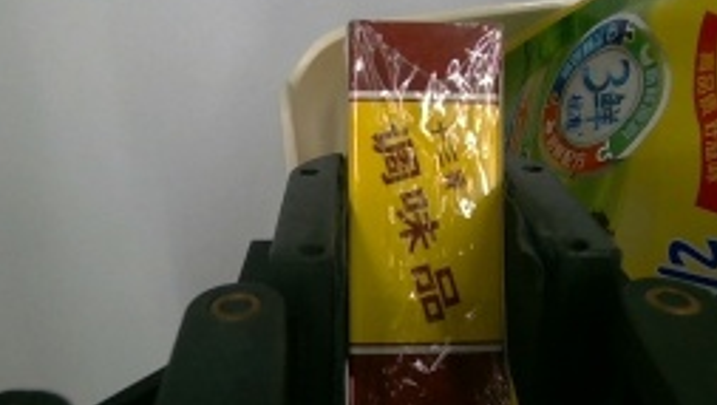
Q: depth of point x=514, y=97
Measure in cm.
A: 20.2 cm.
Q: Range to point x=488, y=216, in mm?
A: 92 mm.
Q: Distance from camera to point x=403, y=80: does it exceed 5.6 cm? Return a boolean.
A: True
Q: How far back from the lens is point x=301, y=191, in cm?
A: 9.2 cm.
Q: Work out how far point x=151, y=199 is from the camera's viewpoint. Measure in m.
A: 0.228 m.
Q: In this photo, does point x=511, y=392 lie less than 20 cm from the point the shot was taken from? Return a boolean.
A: True
